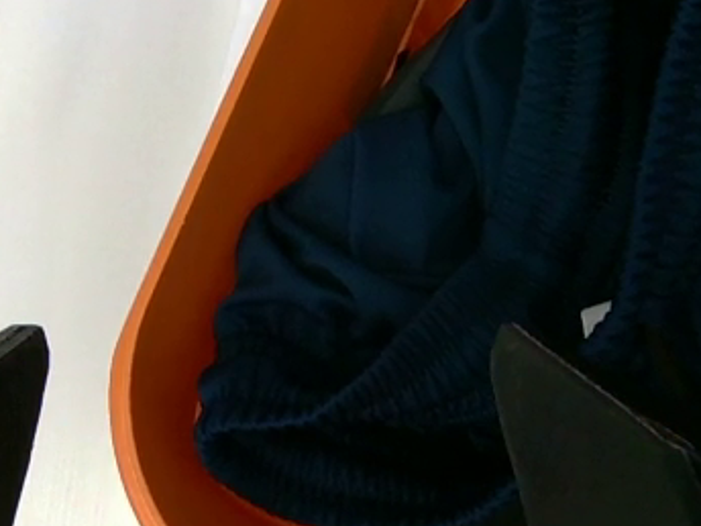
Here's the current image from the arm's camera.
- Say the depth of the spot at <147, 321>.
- 25.5cm
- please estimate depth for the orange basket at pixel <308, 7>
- 27.4cm
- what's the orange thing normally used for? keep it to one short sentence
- It's normally used for holding or storing things.
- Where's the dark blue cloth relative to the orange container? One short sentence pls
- The dark blue cloth is inside the orange container.
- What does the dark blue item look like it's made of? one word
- Fabric
